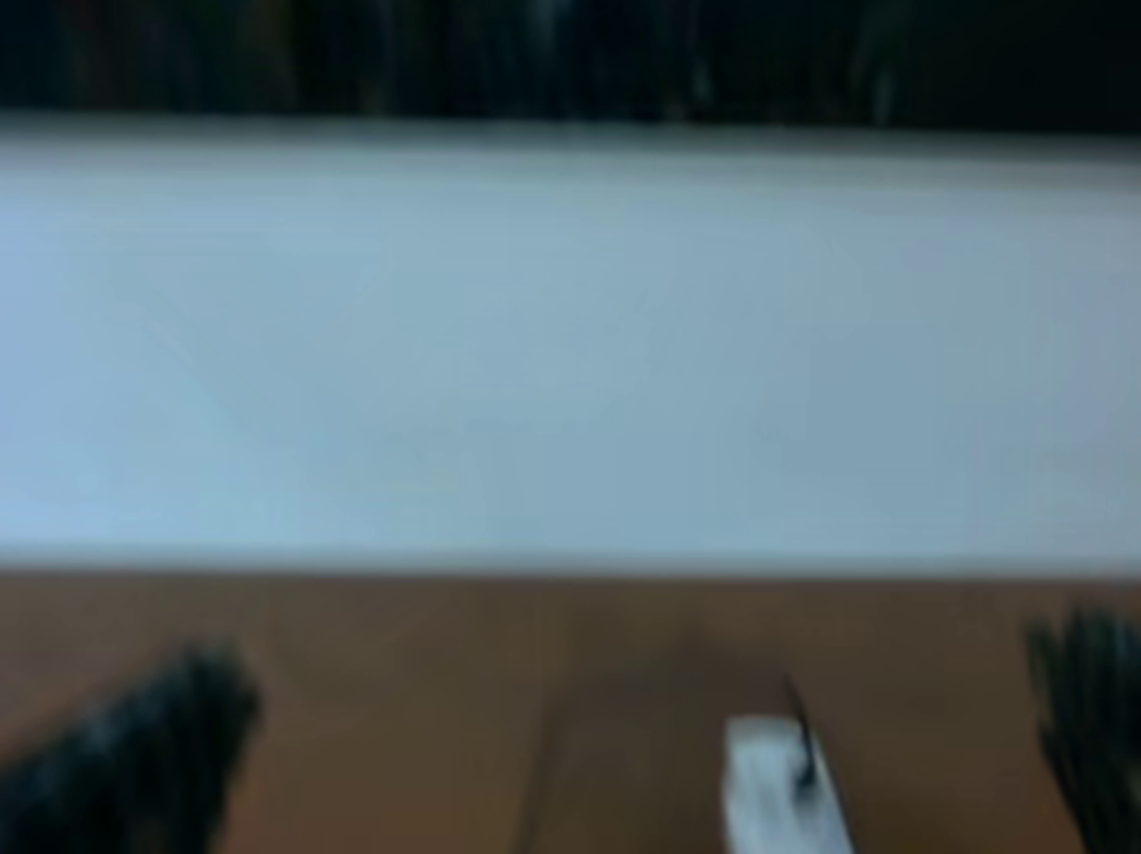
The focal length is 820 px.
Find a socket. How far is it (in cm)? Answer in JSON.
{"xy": [770, 792], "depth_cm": 49.2}
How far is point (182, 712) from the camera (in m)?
0.082
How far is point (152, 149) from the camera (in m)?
0.586
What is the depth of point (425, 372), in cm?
66.3
